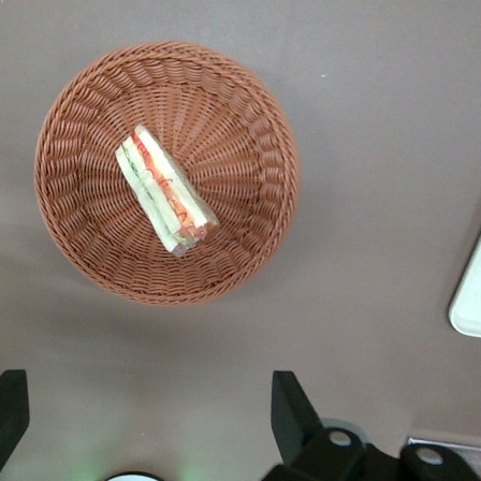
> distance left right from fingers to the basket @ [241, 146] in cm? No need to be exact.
8 to the right
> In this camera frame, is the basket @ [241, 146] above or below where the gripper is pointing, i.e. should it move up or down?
up
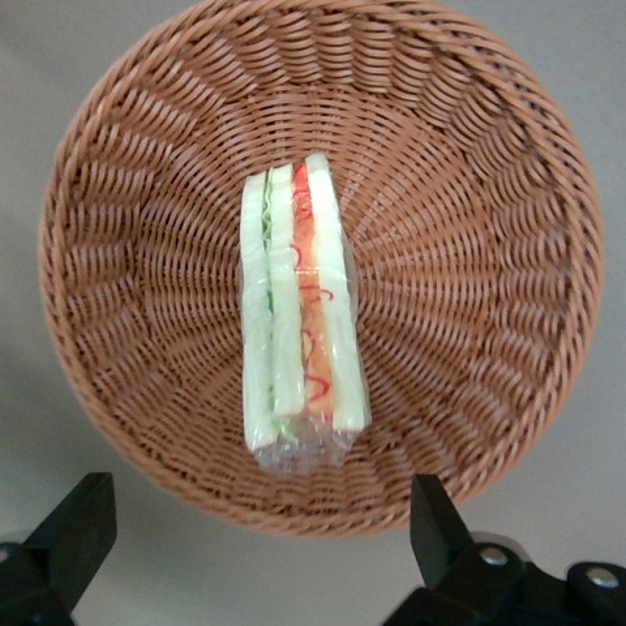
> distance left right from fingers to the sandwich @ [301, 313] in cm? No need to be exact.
1 to the right
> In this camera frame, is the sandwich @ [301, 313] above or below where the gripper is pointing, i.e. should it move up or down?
up
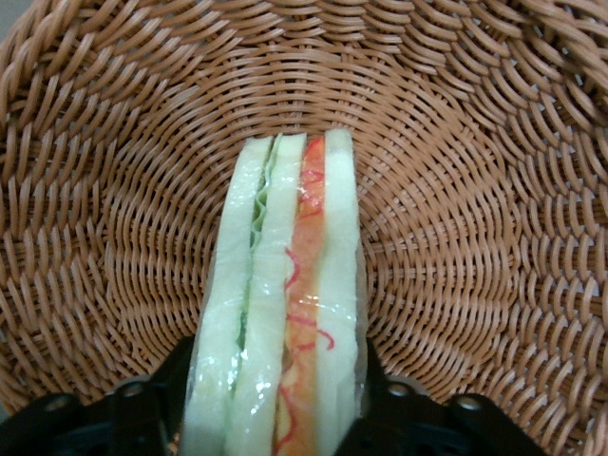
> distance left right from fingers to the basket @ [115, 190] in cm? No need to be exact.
9 to the left
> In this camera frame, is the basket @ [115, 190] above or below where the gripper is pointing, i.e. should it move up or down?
up
